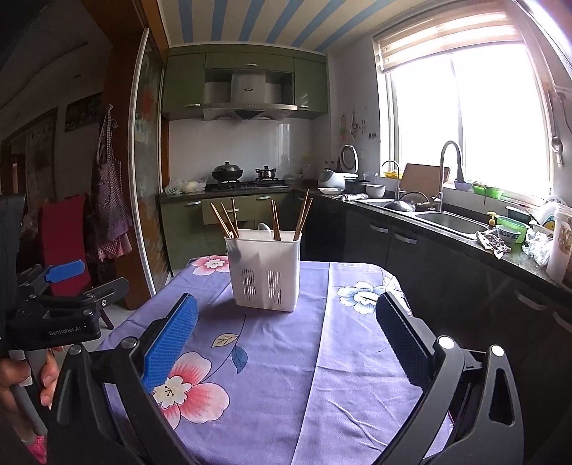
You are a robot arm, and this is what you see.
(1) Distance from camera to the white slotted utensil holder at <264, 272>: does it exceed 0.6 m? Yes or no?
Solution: no
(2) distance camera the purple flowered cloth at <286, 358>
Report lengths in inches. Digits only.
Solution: 12.8
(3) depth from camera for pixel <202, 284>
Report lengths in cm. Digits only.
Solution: 55.7
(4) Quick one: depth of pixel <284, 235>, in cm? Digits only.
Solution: 45.5
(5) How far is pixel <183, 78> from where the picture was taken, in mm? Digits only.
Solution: 1616
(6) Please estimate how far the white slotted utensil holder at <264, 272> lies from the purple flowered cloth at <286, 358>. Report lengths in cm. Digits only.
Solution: 17.0
